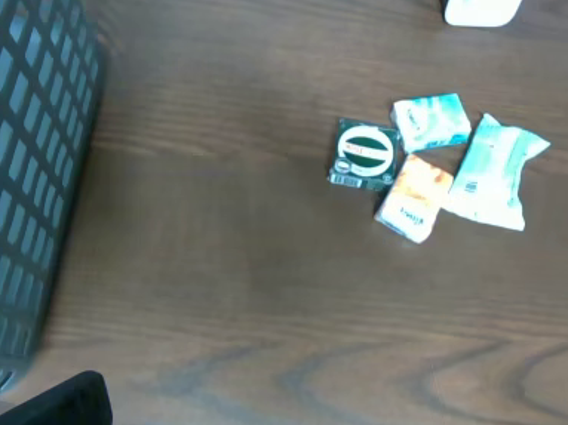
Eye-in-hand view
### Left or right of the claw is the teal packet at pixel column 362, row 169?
right

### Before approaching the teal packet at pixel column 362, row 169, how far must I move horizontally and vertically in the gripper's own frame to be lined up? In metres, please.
0.023 metres right, 0.083 metres down

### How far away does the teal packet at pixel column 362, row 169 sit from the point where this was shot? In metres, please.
~0.474 metres

